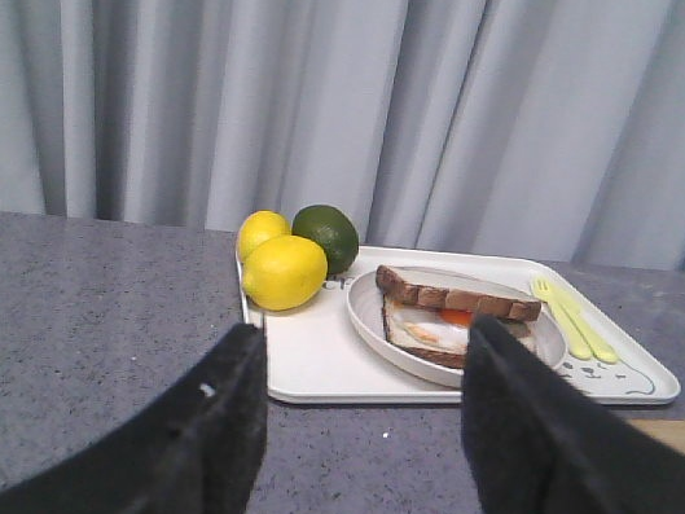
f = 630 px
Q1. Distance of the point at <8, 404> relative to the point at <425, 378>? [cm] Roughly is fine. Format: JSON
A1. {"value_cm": 29}

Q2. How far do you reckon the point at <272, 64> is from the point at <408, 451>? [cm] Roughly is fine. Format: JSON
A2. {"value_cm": 42}

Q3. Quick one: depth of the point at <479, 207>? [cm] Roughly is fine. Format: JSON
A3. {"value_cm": 82}

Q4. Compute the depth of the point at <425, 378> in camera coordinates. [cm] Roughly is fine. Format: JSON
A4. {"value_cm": 52}

